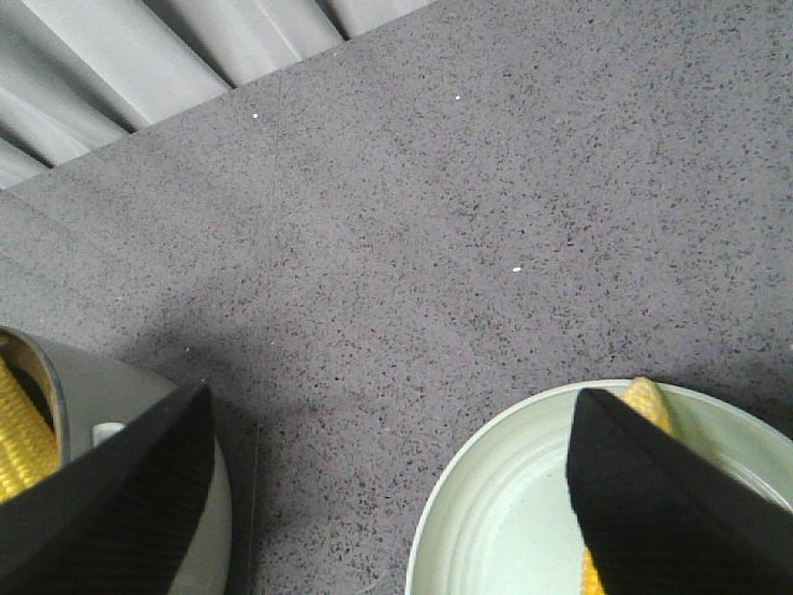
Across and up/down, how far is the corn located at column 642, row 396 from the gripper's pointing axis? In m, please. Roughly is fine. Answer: 0.11 meters to the right, 0.07 meters down
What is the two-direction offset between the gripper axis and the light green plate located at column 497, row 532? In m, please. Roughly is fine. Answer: 0.05 meters to the right, 0.15 meters down
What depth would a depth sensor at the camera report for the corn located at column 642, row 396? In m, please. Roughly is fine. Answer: Approx. 0.27 meters
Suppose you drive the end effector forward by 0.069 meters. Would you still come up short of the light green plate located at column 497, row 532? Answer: Yes
